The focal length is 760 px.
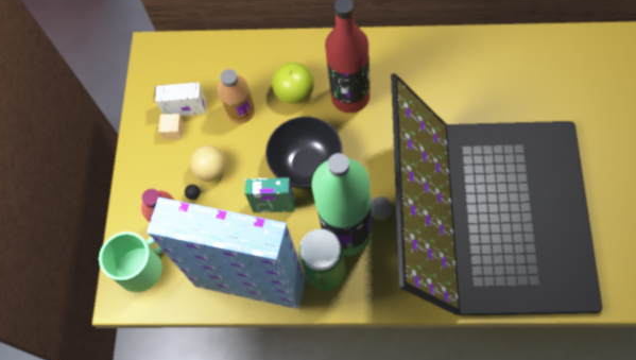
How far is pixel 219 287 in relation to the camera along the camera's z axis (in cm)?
131.0

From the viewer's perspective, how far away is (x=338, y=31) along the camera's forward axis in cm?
125.1

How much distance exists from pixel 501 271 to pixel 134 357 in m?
1.099

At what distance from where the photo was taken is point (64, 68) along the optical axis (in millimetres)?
1701

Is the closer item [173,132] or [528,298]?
[528,298]

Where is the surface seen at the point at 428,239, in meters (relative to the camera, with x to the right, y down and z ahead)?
(0.179, 0.096, 1.233)

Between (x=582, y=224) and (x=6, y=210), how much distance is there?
1049 millimetres

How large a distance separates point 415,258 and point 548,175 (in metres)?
0.357

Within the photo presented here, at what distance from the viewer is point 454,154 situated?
1.402m

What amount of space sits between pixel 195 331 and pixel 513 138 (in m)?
1.035

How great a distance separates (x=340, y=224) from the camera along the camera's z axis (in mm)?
1201

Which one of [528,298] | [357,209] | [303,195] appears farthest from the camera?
[303,195]

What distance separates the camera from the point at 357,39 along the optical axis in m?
1.269

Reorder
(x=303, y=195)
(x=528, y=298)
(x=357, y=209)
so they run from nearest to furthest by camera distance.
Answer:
(x=357, y=209) < (x=528, y=298) < (x=303, y=195)

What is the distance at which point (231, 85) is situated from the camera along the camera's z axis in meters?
1.362

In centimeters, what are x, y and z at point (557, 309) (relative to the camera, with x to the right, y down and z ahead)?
(40.4, 21.8, 128.1)

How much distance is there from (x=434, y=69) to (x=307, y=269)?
0.504 meters

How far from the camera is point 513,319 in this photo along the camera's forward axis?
1293 millimetres

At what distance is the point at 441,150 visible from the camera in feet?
4.495

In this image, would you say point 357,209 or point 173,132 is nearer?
point 357,209

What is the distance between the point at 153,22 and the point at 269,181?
2.051 feet

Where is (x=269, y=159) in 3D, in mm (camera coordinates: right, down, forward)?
(-89, -37, 1391)
